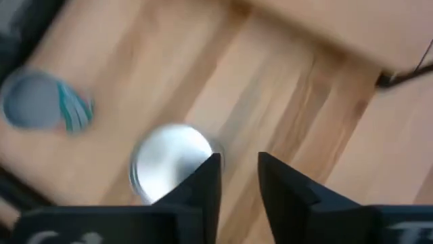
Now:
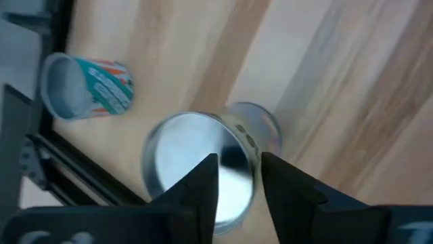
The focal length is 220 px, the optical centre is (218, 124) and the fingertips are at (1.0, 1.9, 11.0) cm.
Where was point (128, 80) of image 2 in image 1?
[91, 105]
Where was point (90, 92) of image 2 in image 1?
[60, 107]
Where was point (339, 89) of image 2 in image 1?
[257, 129]
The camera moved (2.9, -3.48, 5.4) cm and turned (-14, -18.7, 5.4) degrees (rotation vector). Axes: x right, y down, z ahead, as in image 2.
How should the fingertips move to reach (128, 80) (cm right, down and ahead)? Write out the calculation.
In image 1: (91, 105)
Lens distortion: small
With the camera's turn undone = (91, 105) rotated by (14, 18.7, -5.4) degrees = (167, 62)
Disparity in x = 167 - 128 = 39 px
Pixels from centre = 167 - 218 = -51 px
Depth = (focal length * move right - pixels from centre * move ahead) / disparity = (220 * 2.9 - (-51) * 5.4) / 39 = (638 - (-275.4)) / 39 = 913.4 / 39 = 23.4 cm
Right of the camera = (x - centre x) * depth / focal length = (128 - 218) * 23.4 / 220 = -9.6 cm
Down from the camera = (y - centre y) * depth / focal length = (80 - 124) * 23.4 / 220 = -4.7 cm
From the fingertips = (right, down, depth) - fingertips = (-9.6, -4.7, 23.4) - (1.0, 1.9, 11.0) = (-10.6, -6.6, 12.4) cm
Is that point where the fingertips would close? no
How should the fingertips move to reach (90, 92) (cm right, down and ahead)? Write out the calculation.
In image 1: (60, 107)
Lens distortion: small
With the camera's turn undone = (60, 107) rotated by (14, 18.7, -5.4) degrees = (144, 68)
Disparity in x = 144 - 90 = 54 px
Pixels from centre = 144 - 218 = -74 px
Depth = (focal length * move right - pixels from centre * move ahead) / disparity = (220 * 2.9 - (-74) * 5.4) / 54 = (638 - (-399.6)) / 54 = 1037.6 / 54 = 19.2 cm
Right of the camera = (x - centre x) * depth / focal length = (90 - 218) * 19.2 / 220 = -11.2 cm
Down from the camera = (y - centre y) * depth / focal length = (92 - 124) * 19.2 / 220 = -2.8 cm
From the fingertips = (right, down, depth) - fingertips = (-11.2, -2.8, 19.2) - (1.0, 1.9, 11.0) = (-12.2, -4.7, 8.2) cm
Is that point where the fingertips would close? no
